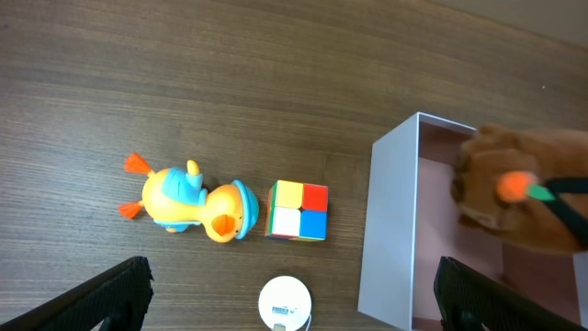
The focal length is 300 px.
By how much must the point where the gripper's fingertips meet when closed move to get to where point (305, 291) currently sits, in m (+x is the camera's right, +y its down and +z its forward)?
(0.011, 0.085, 0.189)

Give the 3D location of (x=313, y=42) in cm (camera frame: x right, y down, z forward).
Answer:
(2.5, -16.2, 39.1)

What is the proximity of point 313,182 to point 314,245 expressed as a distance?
0.07 m

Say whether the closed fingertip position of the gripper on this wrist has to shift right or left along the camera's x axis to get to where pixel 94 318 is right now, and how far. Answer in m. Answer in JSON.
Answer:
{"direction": "left", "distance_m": 0.046}

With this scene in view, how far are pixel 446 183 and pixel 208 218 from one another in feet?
0.96

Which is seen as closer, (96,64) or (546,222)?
(546,222)

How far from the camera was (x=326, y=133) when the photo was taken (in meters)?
0.36

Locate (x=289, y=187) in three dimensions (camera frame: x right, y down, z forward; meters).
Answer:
(-0.004, 0.019, 0.276)

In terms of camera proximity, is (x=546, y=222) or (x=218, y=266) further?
(x=218, y=266)

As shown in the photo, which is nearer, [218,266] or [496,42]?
[218,266]

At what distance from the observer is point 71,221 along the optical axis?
0.893ft

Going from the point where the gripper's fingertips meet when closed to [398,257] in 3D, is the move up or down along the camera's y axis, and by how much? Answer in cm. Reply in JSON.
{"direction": "down", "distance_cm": 4.5}

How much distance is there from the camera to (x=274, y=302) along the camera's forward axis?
0.28 m

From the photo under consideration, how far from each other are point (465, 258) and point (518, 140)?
19.3 centimetres

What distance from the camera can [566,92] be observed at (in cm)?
47.9

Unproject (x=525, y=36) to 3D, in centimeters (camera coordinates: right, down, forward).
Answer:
(38.6, -21.8, 49.4)

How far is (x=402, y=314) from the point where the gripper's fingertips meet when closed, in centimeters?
18.2

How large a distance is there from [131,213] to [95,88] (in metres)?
0.14

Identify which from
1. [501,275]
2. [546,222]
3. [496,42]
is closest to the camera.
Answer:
[546,222]

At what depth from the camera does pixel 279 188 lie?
274mm

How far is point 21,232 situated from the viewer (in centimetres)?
26.1

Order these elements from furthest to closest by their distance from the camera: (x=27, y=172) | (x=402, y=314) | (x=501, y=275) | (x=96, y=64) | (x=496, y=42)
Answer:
1. (x=496, y=42)
2. (x=501, y=275)
3. (x=96, y=64)
4. (x=27, y=172)
5. (x=402, y=314)

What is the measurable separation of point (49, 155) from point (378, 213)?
0.33 m

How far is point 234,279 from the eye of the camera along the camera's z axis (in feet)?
0.95

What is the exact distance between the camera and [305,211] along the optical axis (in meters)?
0.27

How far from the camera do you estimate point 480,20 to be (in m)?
0.48

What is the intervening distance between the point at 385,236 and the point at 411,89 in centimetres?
22.2
